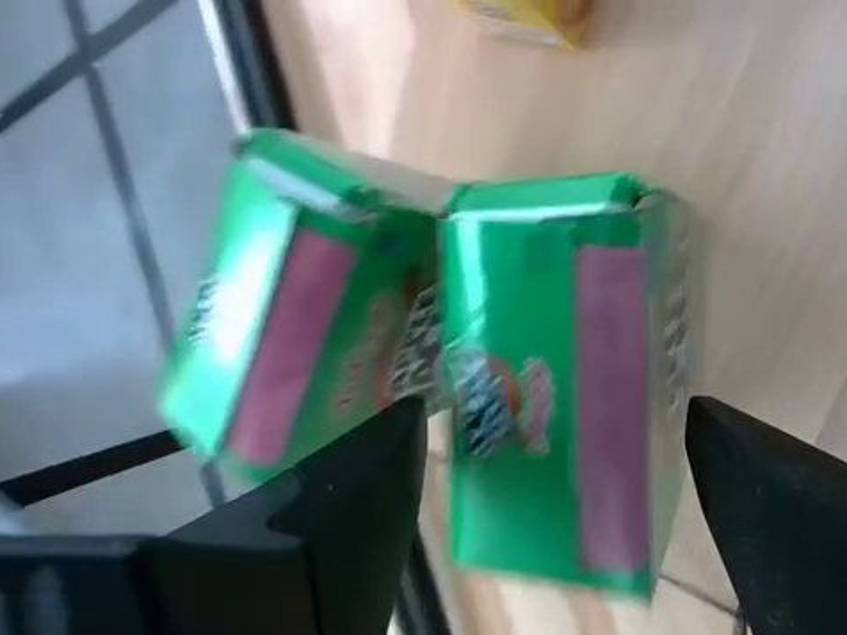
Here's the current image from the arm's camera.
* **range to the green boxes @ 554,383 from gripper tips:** 0.013 m
